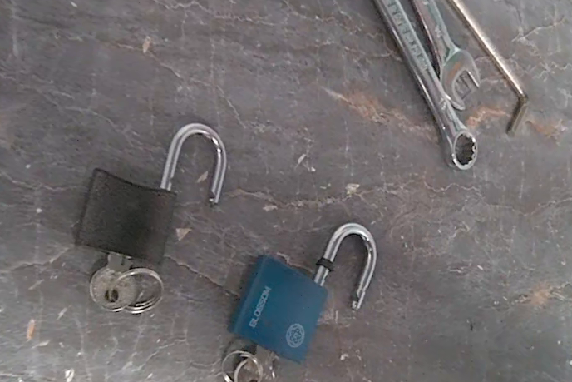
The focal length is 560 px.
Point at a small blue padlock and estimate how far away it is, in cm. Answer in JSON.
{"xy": [281, 304], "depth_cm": 24.6}
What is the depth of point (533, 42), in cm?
35.1
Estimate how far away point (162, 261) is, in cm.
22.2
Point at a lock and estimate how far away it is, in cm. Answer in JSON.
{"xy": [125, 220], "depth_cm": 21.2}
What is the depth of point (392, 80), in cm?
29.3
